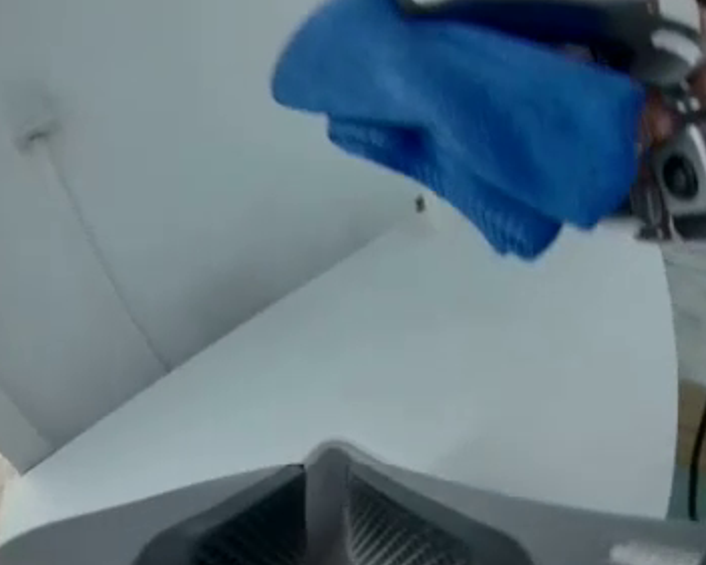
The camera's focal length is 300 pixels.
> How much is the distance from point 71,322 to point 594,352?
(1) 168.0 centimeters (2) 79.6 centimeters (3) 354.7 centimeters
2
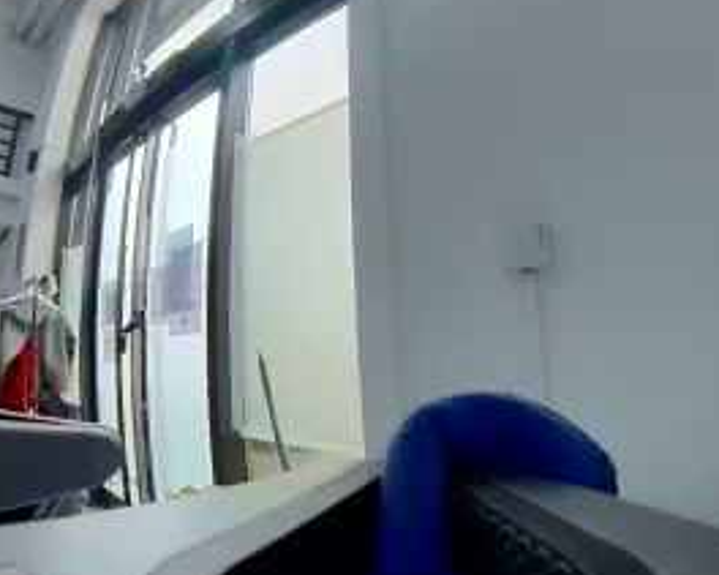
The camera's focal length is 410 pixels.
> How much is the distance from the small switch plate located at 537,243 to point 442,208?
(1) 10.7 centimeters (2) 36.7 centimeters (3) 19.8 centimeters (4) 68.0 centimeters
3
